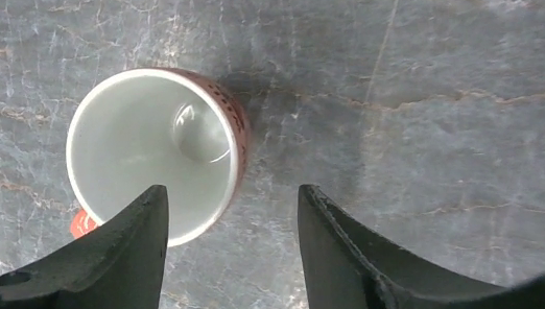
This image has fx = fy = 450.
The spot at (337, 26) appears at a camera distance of 23cm.
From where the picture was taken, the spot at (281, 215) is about 26cm away.
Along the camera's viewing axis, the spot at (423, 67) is 23cm out.
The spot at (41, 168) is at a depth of 27cm.
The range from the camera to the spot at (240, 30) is 24cm.
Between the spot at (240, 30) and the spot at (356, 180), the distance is 10cm.
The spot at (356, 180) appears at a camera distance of 25cm.
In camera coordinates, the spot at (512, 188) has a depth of 24cm.
